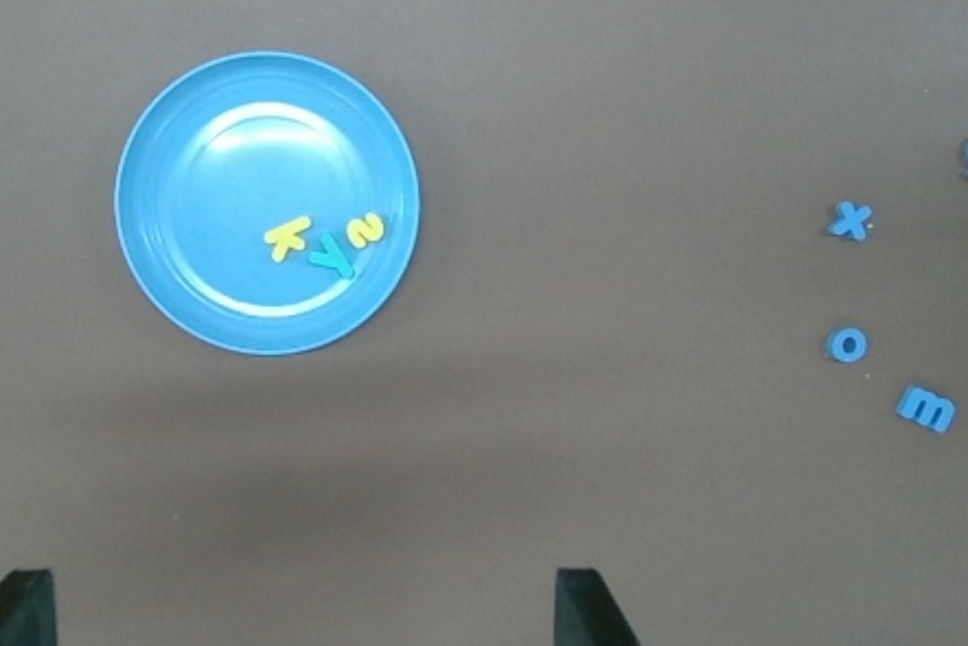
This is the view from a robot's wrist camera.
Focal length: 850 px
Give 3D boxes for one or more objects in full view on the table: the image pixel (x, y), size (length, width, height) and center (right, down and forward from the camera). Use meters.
blue plate: [268, 202], [0.194, 0.193, 0.019], [-0.142, -0.078, 0.550] m

